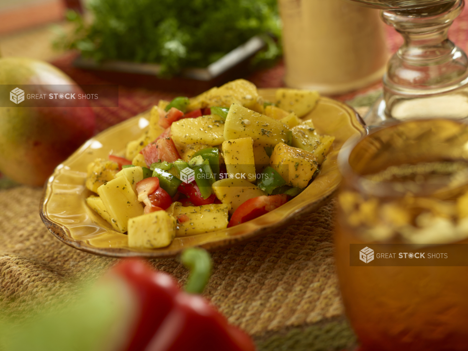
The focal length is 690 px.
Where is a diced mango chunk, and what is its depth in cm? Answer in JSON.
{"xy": [199, 218], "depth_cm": 49.0}
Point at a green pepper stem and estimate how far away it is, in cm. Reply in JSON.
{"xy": [196, 269], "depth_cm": 34.5}
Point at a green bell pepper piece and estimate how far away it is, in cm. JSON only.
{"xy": [204, 179], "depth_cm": 51.5}
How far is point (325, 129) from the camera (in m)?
0.58
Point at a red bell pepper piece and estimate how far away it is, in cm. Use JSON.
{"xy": [256, 208], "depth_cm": 49.1}
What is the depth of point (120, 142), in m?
0.64
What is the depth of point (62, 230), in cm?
49.7
